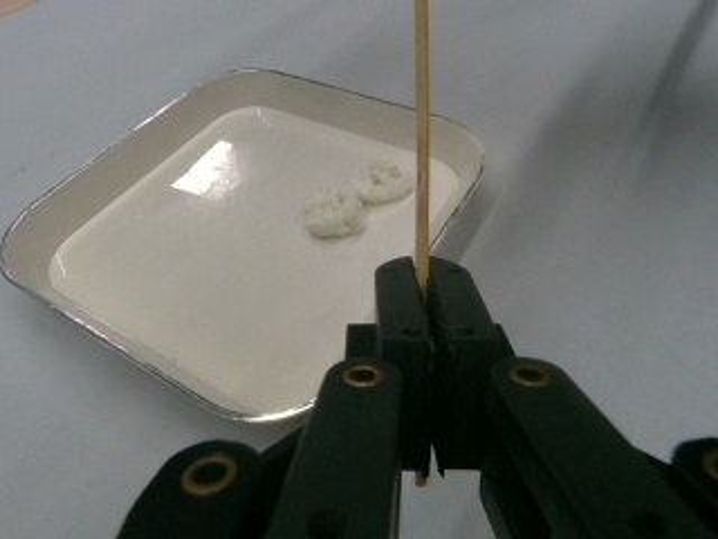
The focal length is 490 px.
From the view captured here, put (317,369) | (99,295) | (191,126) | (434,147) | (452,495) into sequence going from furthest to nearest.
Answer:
(191,126), (434,147), (99,295), (317,369), (452,495)

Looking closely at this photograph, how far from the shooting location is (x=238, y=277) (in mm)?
185

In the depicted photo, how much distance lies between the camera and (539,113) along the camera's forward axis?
0.785ft

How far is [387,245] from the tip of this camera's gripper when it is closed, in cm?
7.8

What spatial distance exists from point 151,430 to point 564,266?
153 millimetres

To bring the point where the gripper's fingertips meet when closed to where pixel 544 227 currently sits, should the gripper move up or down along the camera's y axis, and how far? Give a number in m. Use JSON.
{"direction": "up", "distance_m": 0.024}

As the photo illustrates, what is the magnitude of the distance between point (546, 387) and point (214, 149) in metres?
0.210

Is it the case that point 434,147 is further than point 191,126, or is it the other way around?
point 191,126

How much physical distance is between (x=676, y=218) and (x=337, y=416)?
0.186 meters

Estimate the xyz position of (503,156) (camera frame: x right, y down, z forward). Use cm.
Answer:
(6.6, -5.2, 22.1)

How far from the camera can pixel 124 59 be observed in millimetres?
305

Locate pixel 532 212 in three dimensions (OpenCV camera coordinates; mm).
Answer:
(71, -23, 198)

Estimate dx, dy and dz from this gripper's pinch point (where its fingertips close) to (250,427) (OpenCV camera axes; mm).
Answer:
(-45, 41, 36)

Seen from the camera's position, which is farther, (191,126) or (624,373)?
(191,126)

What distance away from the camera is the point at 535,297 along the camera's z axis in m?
0.172

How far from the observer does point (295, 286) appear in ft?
0.593

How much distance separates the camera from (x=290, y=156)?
8.99 inches

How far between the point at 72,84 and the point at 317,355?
0.800ft

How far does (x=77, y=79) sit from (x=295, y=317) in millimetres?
230

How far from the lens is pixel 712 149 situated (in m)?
0.213

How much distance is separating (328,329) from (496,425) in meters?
0.108

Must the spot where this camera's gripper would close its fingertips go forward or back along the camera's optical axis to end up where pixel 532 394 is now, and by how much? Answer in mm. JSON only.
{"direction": "back", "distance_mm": 52}

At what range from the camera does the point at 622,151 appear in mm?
217

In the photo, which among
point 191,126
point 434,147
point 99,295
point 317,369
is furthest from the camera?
point 191,126

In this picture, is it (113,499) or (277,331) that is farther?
(277,331)

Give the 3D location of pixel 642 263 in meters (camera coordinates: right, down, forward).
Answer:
(0.105, -0.002, 0.178)

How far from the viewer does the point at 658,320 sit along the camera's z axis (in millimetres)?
163
